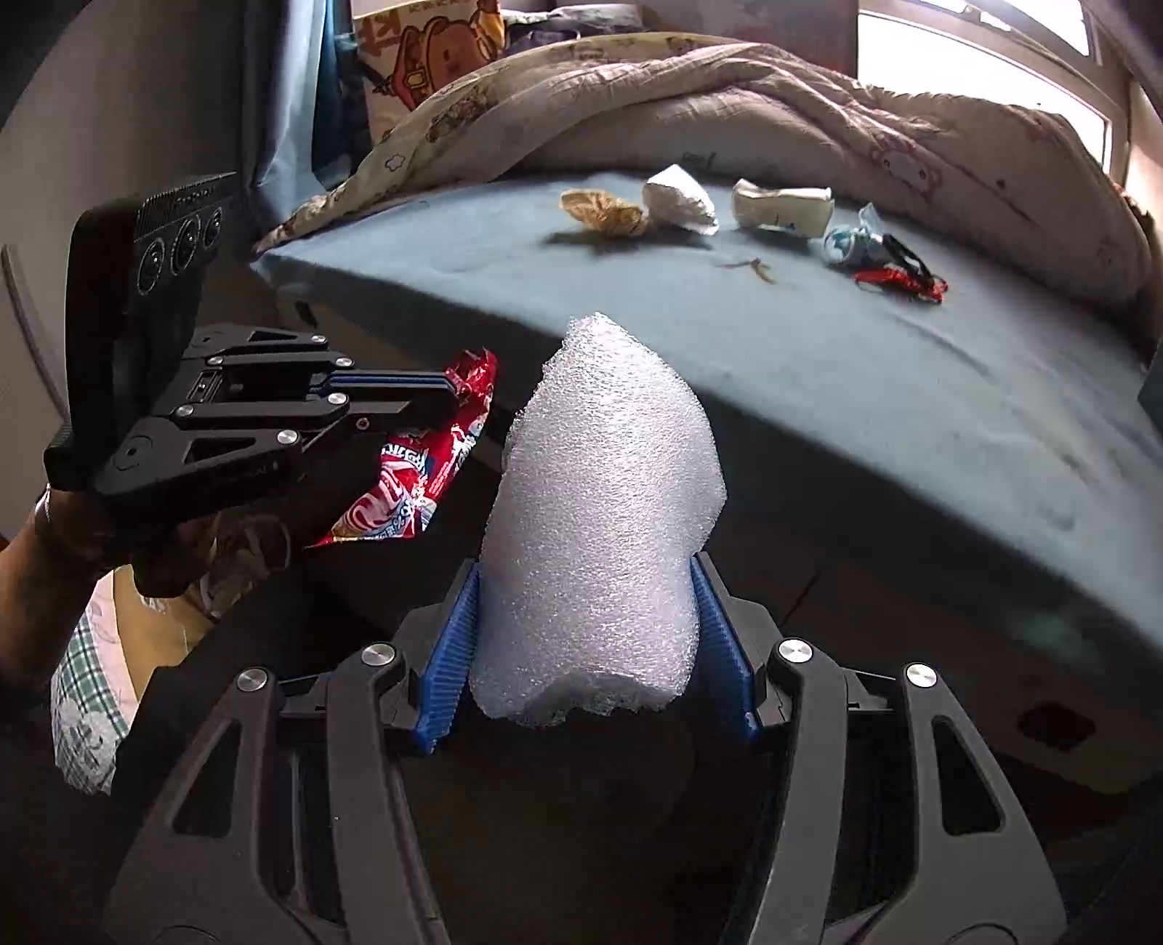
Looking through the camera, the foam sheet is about four inches away.
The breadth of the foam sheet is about two inches.
